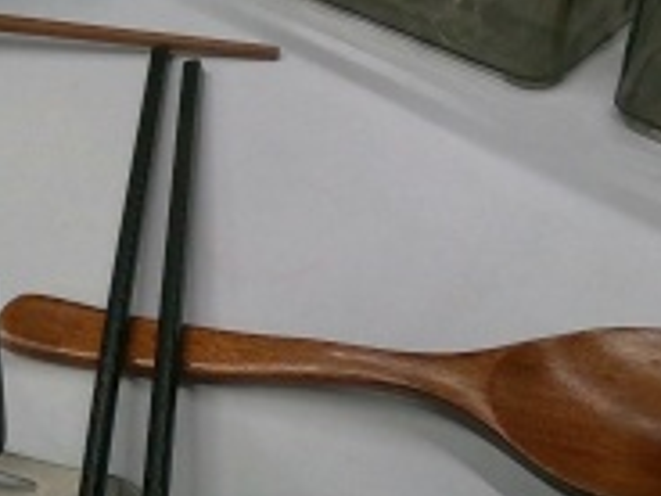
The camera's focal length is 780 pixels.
- Along the viewing direction, how far away is the spot at 235,375?
- Maybe 0.172 m.
- Along the viewing direction, how far away is the wooden spoon at 468,393?
- Maybe 0.159 m.
- Along the viewing direction, how far away is the spot at 278,109?
- Maybe 0.249 m.
- Along the viewing direction, how far away is the spot at 371,253?
- Maybe 0.202 m.
- Along the viewing direction, how far away is the spot at 572,106?
- Maybe 0.236 m.
- Along the viewing direction, how far away is the spot at 562,235?
- Maybe 0.200 m.
